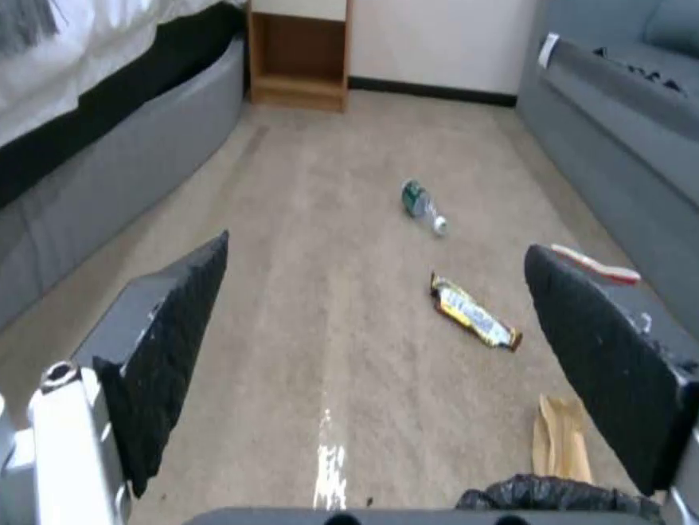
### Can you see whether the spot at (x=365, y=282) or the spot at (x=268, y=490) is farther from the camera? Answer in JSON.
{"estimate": "spot at (x=365, y=282)"}

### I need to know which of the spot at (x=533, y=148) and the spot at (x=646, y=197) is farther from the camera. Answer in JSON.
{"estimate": "spot at (x=533, y=148)"}

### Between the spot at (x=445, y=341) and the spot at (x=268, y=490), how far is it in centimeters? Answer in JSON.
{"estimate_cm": 38.6}

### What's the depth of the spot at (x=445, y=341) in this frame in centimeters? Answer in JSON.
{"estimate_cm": 74.6}

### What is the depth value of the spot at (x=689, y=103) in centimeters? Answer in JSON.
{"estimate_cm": 84.9}

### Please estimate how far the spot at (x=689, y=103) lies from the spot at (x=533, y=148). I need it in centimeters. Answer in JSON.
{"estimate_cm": 68.0}

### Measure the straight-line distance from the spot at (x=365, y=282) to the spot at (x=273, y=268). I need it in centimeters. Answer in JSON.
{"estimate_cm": 20.4}

